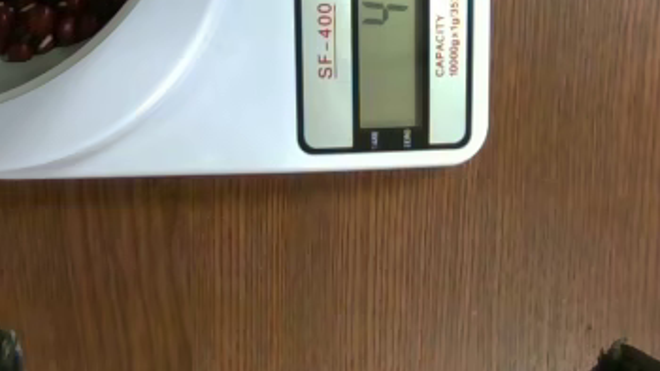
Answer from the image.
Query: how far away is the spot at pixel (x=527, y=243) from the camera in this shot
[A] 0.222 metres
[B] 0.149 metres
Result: [A]
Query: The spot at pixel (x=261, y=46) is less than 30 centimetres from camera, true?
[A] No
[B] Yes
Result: [B]
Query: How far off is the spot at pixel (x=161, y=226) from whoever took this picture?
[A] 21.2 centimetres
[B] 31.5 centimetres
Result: [A]
